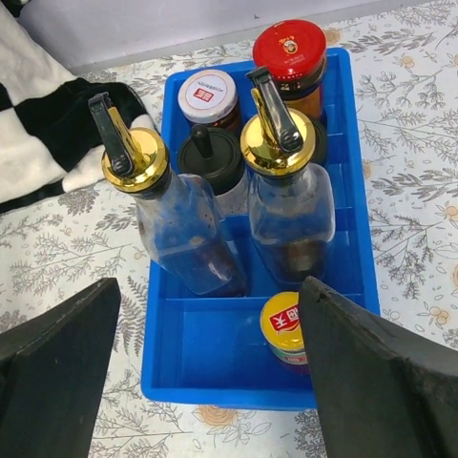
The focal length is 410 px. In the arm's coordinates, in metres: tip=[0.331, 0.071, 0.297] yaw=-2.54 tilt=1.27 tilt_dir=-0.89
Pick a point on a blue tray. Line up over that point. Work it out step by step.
Blue tray: pixel (212, 364)
Spot straight below the gripper: (282, 358)
Error right in the image ≈ -0.071 m
Error up in the image ≈ -0.005 m
Image right, in the arm's axes = (cos(yaw), sin(yaw)) = (cos(-2.54), sin(-2.54)) = (-0.824, -0.566)
Image up, in the arm's axes = (-sin(yaw), cos(yaw)) = (0.566, -0.824)
Move = error right × image right + error up × image up = -0.071 × (-0.824, -0.566) + (-0.005) × (0.566, -0.824) = (0.056, 0.044) m
New position = tip + move = (0.331, 0.071) + (0.056, 0.044) = (0.387, 0.115) m
Distance to move = √(0.056² + 0.044²) = 0.071 m
Lined up before the move (within 0.02 m)? 0.071 ≥ 0.02, so no
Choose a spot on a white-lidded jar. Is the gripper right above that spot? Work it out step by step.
White-lidded jar: pixel (206, 95)
Spot straight below the gripper: (282, 358)
Error right in the image ≈ -0.052 m
Error up in the image ≈ 0.251 m
Image right, in the arm's axes = (cos(yaw), sin(yaw)) = (cos(-2.54), sin(-2.54)) = (-0.824, -0.566)
Image up, in the arm's axes = (-sin(yaw), cos(yaw)) = (0.566, -0.824)
Move = error right × image right + error up × image up = -0.052 × (-0.824, -0.566) + 0.251 × (0.566, -0.824) = (0.185, -0.177) m
New position = tip + move = (0.331, 0.071) + (0.185, -0.177) = (0.516, -0.106) m
Distance to move = √(0.185² + (-0.177)²) = 0.256 m
Lined up (within 0.02 m)? 0.256 ≥ 0.02, so no
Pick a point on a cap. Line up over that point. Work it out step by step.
Cap: pixel (209, 156)
Spot straight below the gripper: (282, 358)
Error right in the image ≈ -0.044 m
Error up in the image ≈ 0.167 m
Image right, in the arm's axes = (cos(yaw), sin(yaw)) = (cos(-2.54), sin(-2.54)) = (-0.824, -0.566)
Image up, in the arm's axes = (-sin(yaw), cos(yaw)) = (0.566, -0.824)
Move = error right × image right + error up × image up = -0.044 × (-0.824, -0.566) + 0.167 × (0.566, -0.824) = (0.131, -0.113) m
New position = tip + move = (0.331, 0.071) + (0.131, -0.113) = (0.462, -0.042) m
Distance to move = √(0.131² + (-0.113)²) = 0.173 m
Lined up before the move (within 0.02 m)? 0.173 ≥ 0.02, so no
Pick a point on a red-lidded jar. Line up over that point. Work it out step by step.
Red-lidded jar: pixel (290, 45)
Spot straight below the gripper: (282, 358)
Error right in the image ≈ 0.037 m
Error up in the image ≈ 0.257 m
Image right, in the arm's axes = (cos(yaw), sin(yaw)) = (cos(-2.54), sin(-2.54)) = (-0.824, -0.566)
Image up, in the arm's axes = (-sin(yaw), cos(yaw)) = (0.566, -0.824)
Move = error right × image right + error up × image up = 0.037 × (-0.824, -0.566) + 0.257 × (0.566, -0.824) = (0.115, -0.233) m
New position = tip + move = (0.331, 0.071) + (0.115, -0.233) = (0.446, -0.162) m
Distance to move = √(0.115² + (-0.233)²) = 0.260 m
Lined up before the move (within 0.02 m)? 0.260 ≥ 0.02, so no
